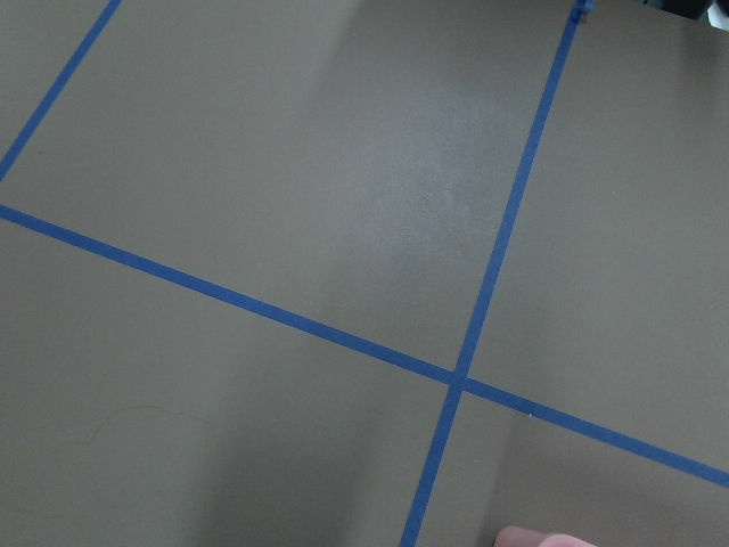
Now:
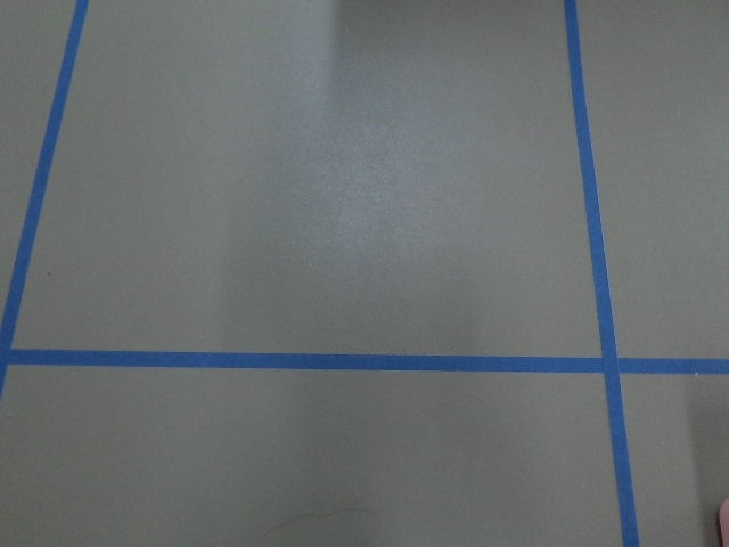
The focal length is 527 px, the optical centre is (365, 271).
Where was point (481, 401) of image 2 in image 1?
[336, 371]
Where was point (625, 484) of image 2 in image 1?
[428, 482]
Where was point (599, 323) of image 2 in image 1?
[464, 343]
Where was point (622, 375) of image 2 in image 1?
[464, 393]
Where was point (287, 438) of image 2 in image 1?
[169, 343]
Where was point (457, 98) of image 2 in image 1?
[423, 119]
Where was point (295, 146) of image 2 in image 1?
[272, 115]
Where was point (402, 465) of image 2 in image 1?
[250, 397]
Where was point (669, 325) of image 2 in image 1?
[524, 366]
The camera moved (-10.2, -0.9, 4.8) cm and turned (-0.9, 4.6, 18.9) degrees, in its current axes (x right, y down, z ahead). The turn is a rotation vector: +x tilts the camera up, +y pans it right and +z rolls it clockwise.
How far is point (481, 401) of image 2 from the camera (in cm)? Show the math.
Same point in image 1: (336, 371)
Lens distortion: small
Without the rotation = (336, 371) rotated by (0.9, -4.6, -18.9) degrees = (327, 374)
Parallax in x = 327 - 481 = -154 px
Pixels from centre = 327 - 365 = -38 px
Depth = (focal length * move right - pixels from centre * move ahead) / parallax = (527 * (-10.2) - (-38) * 4.8) / (-154) = (-5375.4 - (-182.4)) / (-154) = -5193 / (-154) = 33.7 cm
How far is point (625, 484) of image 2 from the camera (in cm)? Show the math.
Same point in image 1: (428, 482)
Lens distortion: small
Without the rotation = (428, 482) rotated by (0.9, -4.6, -18.9) degrees = (448, 446)
Parallax in x = 448 - 625 = -177 px
Pixels from centre = 448 - 365 = 83 px
Depth = (focal length * move right - pixels from centre * move ahead) / parallax = (527 * (-10.2) - 83 * 4.8) / (-177) = (-5375.4 - 398.4) / (-177) = -5773.8 / (-177) = 32.6 cm
